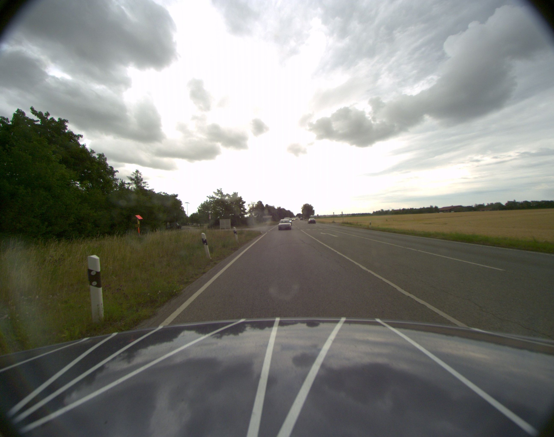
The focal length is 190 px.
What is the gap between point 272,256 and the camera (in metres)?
8.34

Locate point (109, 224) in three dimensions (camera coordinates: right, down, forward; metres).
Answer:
(-13.08, 0.29, 15.11)

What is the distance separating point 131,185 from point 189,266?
54.9 meters

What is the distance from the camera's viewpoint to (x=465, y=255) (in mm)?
7783

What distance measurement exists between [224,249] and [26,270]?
6.48m

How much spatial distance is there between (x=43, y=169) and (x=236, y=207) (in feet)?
129

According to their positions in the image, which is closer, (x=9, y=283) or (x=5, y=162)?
(x=9, y=283)

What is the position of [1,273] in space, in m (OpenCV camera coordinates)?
(-7.52, 1.44, 5.29)

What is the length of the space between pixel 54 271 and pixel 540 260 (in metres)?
15.8

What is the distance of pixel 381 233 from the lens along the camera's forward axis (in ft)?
60.6

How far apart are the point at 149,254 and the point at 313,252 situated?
7454 mm

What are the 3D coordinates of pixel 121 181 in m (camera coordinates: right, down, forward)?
(-35.20, -8.72, 43.81)

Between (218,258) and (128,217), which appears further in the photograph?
(128,217)

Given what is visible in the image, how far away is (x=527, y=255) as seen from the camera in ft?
25.1

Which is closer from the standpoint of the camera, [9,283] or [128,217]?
[9,283]

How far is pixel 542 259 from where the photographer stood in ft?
22.8

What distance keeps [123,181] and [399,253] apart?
55.1m

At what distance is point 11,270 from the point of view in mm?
6039

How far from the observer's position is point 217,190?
4764 cm

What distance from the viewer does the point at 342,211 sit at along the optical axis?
4187 cm

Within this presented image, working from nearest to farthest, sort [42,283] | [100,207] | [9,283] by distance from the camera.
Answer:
[42,283]
[9,283]
[100,207]

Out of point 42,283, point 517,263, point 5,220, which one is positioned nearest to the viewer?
point 42,283

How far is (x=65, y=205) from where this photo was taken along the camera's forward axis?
11.4m
